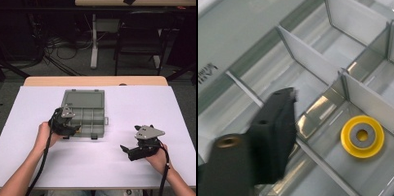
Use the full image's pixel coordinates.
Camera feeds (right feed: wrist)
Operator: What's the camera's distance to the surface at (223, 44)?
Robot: 228 millimeters.
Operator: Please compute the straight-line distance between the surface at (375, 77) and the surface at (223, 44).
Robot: 154 millimeters.
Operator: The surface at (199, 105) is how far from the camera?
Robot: 154 millimeters.
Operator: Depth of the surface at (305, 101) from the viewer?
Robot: 172 millimeters.
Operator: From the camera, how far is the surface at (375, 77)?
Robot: 161 millimeters.
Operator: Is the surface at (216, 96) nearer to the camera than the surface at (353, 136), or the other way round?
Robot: The surface at (353, 136).
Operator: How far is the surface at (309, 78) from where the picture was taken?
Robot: 180 millimeters.
